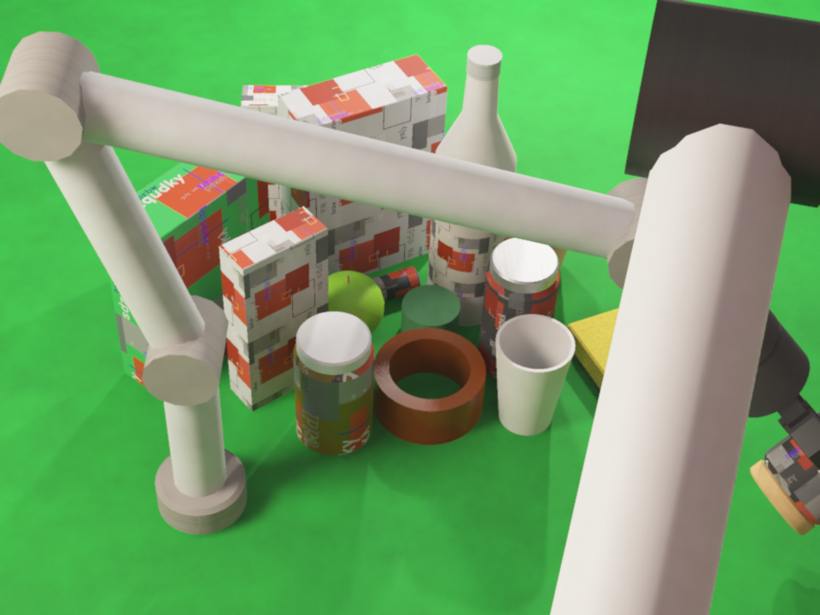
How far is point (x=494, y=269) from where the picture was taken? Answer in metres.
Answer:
That's 1.29 m.
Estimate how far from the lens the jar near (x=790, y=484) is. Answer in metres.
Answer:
1.17 m, roughly.
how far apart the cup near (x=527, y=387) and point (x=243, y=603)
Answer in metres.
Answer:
Around 0.31 m.
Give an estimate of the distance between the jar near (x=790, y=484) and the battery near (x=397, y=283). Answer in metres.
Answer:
Just about 0.45 m.
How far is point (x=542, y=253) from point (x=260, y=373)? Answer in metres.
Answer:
Approximately 0.28 m.
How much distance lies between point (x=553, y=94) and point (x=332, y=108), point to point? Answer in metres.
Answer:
Close to 0.46 m.
